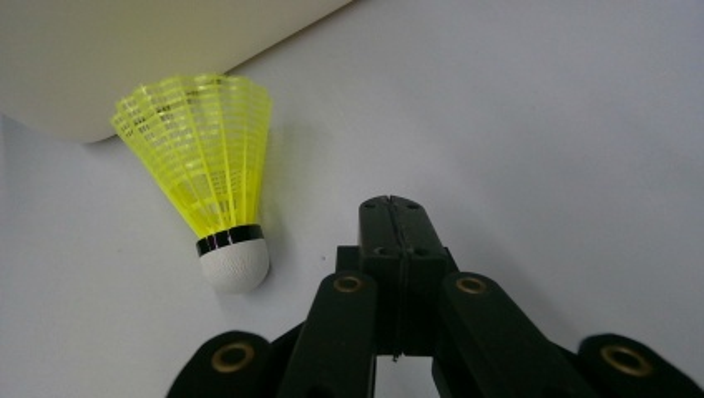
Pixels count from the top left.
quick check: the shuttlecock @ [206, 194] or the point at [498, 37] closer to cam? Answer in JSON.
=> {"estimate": "shuttlecock @ [206, 194]"}
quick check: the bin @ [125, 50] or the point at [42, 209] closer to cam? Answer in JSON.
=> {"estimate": "bin @ [125, 50]"}
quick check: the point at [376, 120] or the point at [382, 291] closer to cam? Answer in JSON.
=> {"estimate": "point at [382, 291]"}
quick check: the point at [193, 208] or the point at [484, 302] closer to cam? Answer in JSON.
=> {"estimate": "point at [484, 302]"}
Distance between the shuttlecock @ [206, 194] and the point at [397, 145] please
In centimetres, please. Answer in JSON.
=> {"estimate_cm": 8.7}
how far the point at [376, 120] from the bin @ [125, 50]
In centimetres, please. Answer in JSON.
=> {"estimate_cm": 12.0}
